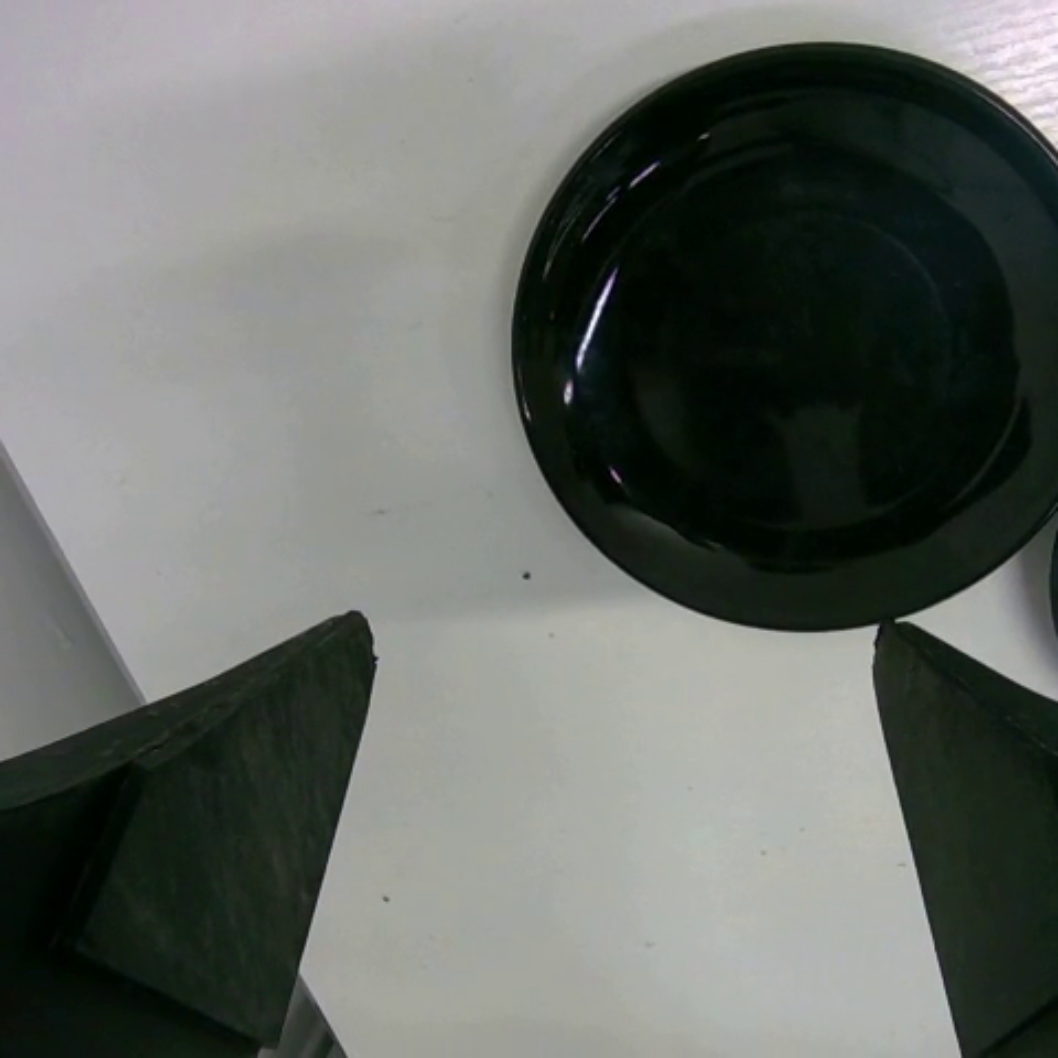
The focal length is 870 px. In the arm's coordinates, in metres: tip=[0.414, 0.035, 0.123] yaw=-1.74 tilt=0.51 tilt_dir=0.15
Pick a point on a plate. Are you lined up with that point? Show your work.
Plate: at (816, 303)
Spot straight below the gripper: (700, 452)
Offset right in the image ~ 0.030 m
Offset up in the image ~ 0.042 m
Image right, in the arm's axes = (cos(yaw), sin(yaw)) = (cos(-1.74), sin(-1.74)) = (-0.168, -0.986)
Image up, in the arm's axes = (-sin(yaw), cos(yaw)) = (0.986, -0.168)
Move = offset right * image right + offset up * image up = 0.030 * (-0.168, -0.986) + 0.042 * (0.986, -0.168) = (0.036, -0.037) m
Target = tip + move = (0.414, 0.035) + (0.036, -0.037) = (0.450, -0.002) m
Distance to move = sqrt(0.036**2 + (-0.037)**2) = 0.052 m
Lined up (within 0.02 m)? 0.052 >= 0.02, so no
